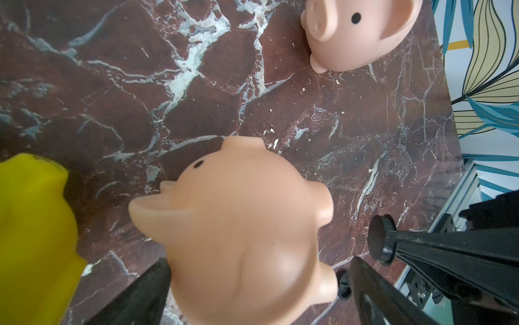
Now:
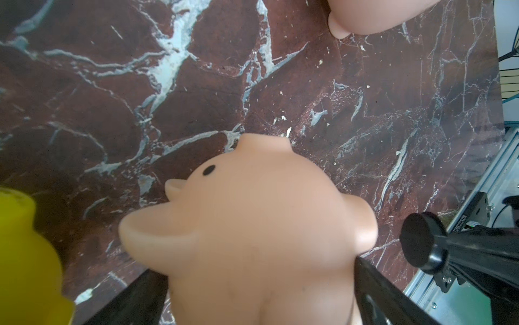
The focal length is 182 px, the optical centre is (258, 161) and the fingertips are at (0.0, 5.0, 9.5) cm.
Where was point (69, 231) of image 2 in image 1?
[82, 207]
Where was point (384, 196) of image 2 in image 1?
[360, 208]
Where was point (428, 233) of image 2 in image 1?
[382, 228]
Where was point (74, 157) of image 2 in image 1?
[96, 144]
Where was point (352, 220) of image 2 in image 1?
[313, 199]
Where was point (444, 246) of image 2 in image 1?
[394, 239]
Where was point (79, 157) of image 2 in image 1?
[101, 145]
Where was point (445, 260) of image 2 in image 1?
[395, 251]
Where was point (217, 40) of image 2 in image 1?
[221, 65]
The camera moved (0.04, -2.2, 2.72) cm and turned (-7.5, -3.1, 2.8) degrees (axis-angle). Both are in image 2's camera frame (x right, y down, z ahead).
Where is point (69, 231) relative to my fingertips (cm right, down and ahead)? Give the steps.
Match in image 1: (82, 207)
Lens distortion: small
Corrected for the turn = (82, 207) rotated by (7.5, 3.1, -2.8) degrees = (106, 188)
Shift in y = 188 - 231 = -43 px
Pixels from centre = 188 - 161 = 27 px
Depth = (focal length · move down - pixels from centre · move ahead) / shift = (182 · (-2.2) - 27 · 2.72) / (-43) = (-400.4 - 73.44) / (-43) = -473.84 / (-43) = 11.0 cm
Right of the camera ≈ -11.5 cm
Down from the camera ≈ 3.9 cm
Offset = (right, down, depth) - fingertips = (-11.5, 3.9, 11.0) - (0.0, 5.0, 9.5) = (-11.5, -1.1, 1.5) cm
Between the fingers? no
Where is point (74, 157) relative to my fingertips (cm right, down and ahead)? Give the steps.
Match in image 1: (96, 144)
Lens distortion: small
Corrected for the turn = (96, 144) rotated by (7.5, 3.1, -2.8) degrees = (109, 128)
Shift in x = 109 - 74 = 35 px
Pixels from centre = 109 - 258 = -149 px
Depth = (focal length · move right - pixels from centre · move ahead) / shift = (182 · 0.04 - (-149) · 2.72) / 35 = (7.28 - (-405.28)) / 35 = 412.56 / 35 = 11.8 cm
Right of the camera = (x - centre x) · depth / focal length = (74 - 258) · 11.8 / 182 = -11.9 cm
Down from the camera = (y - centre y) · depth / focal length = (157 - 161) · 11.8 / 182 = -0.3 cm
Offset = (right, down, depth) - fingertips = (-11.9, -0.3, 11.8) - (0.0, 5.0, 9.5) = (-11.9, -5.3, 2.3) cm
Between the fingers? no
